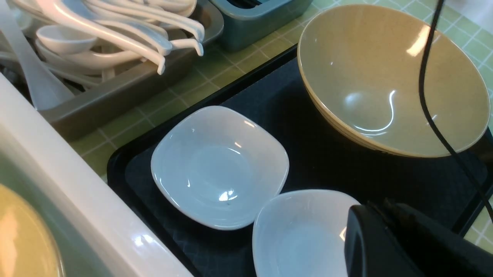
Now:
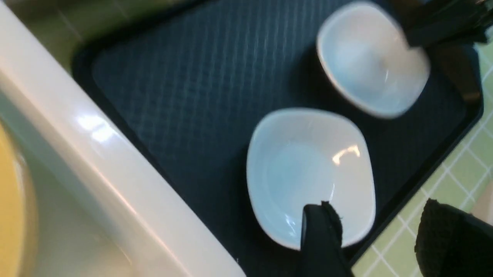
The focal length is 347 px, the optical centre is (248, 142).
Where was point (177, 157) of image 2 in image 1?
[197, 241]
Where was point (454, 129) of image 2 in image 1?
[476, 189]
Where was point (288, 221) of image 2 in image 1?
out of view
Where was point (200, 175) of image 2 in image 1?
[219, 257]
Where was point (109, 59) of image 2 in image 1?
[138, 162]
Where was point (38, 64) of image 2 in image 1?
[69, 165]
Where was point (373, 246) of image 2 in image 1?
out of view
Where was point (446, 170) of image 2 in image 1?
[478, 232]
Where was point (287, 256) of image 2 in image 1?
out of view
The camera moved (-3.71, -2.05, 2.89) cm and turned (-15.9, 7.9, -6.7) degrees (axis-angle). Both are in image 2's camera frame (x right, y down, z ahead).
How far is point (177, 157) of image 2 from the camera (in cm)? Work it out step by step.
In image 1: (197, 241)
Lens distortion: small
Corrected for the turn = (197, 241) rotated by (15.9, -7.9, 6.7) degrees = (144, 134)
Shift in x = 144 - 177 = -33 px
Pixels from centre = 144 - 248 = -104 px
Depth = (focal length * move right - pixels from centre * move ahead) / shift = (347 * (-3.71) - (-104) * 2.89) / (-33) = (-1287.37 - (-300.56)) / (-33) = -986.81 / (-33) = 29.9 cm
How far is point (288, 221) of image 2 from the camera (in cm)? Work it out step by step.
In image 1: out of view, so can't triangulate
Estimated depth ≈ 31.3 cm
